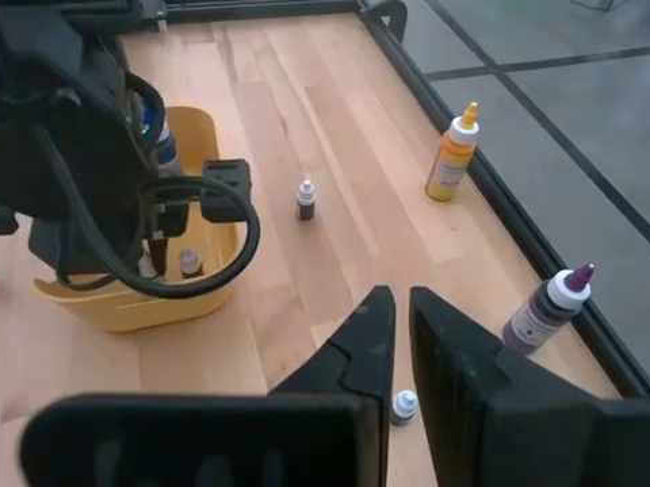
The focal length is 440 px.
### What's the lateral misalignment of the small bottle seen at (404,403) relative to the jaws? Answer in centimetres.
Right 3cm.

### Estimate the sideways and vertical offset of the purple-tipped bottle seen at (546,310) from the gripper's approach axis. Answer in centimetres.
Right 14cm / down 11cm.

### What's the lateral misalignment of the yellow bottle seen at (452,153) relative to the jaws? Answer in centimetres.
Right 9cm.

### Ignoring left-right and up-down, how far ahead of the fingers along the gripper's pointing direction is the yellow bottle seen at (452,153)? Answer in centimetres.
36cm.

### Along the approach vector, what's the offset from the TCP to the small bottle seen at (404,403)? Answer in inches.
7in.

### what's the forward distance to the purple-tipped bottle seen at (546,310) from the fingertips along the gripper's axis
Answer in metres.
0.21m.

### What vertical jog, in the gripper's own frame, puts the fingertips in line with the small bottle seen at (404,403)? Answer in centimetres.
Down 18cm.

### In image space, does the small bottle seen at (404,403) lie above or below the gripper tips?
Below.

